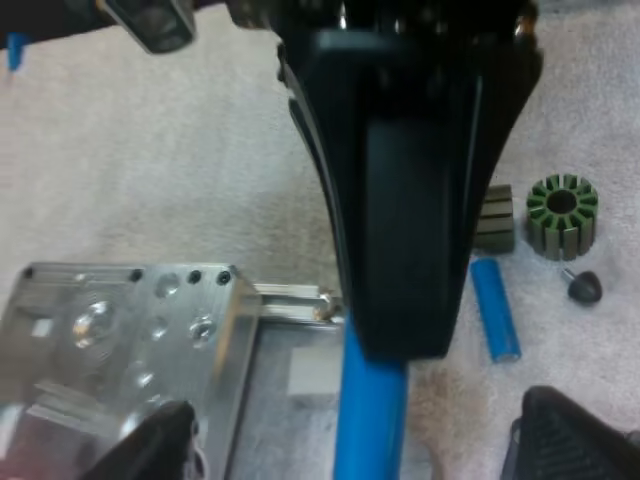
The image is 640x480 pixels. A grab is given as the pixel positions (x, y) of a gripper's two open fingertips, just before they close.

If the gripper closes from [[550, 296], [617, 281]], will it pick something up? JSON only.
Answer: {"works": true}

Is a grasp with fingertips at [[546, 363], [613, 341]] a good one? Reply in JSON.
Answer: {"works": false, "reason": "misses"}

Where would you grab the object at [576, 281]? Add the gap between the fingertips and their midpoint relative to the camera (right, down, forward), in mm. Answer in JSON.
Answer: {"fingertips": [[550, 288], [621, 296]], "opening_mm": 40, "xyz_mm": [154, 25, 372]}

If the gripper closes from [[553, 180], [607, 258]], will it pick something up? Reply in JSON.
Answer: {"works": true}

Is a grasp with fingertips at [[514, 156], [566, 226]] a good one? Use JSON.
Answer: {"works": false, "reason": "finger_hits_object"}

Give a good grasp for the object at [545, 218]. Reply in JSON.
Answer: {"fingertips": [[561, 172], [586, 283]]}

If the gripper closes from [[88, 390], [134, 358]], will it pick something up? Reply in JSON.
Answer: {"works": false, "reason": "misses"}

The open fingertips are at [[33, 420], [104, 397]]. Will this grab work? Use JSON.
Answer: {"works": true}

